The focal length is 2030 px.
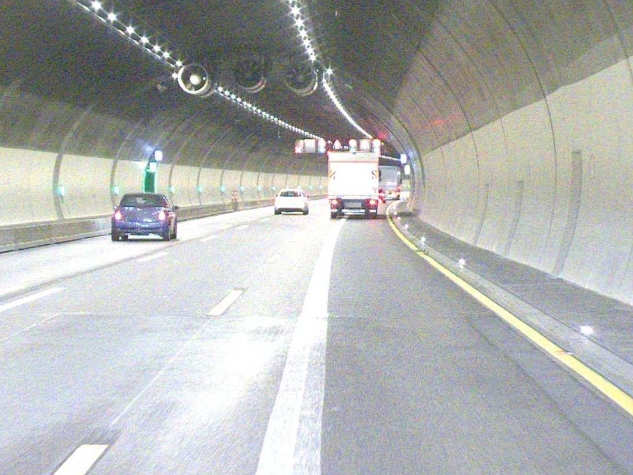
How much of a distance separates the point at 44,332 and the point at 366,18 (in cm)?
4374

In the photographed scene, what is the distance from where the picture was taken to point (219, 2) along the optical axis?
240 ft

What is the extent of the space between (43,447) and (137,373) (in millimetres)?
4809

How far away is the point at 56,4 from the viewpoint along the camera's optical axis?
61.1 metres

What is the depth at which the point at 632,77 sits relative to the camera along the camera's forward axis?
26.2 meters

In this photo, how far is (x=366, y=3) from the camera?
56625mm

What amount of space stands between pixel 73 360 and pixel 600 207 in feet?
48.8

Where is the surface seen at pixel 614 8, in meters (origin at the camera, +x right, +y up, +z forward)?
(3.76, 2.87, 25.45)

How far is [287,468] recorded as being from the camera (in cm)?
1106

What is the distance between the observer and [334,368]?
17.1 m

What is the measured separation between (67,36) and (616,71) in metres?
42.9

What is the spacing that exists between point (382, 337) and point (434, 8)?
26712 millimetres

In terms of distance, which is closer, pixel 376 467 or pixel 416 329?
pixel 376 467

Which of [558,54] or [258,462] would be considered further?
[558,54]

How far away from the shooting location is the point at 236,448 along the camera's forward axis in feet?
38.8

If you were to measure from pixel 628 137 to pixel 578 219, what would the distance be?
6.00m

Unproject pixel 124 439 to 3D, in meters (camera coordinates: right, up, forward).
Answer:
(-1.15, -1.20, 12.16)

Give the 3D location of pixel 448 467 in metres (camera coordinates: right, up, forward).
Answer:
(0.72, -1.25, 11.09)

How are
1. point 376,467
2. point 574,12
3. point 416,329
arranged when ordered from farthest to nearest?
point 574,12
point 416,329
point 376,467

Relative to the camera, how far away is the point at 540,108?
3870 centimetres

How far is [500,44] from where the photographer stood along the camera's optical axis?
40267 mm

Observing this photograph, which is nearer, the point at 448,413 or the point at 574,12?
the point at 448,413

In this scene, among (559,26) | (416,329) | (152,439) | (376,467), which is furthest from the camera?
(559,26)
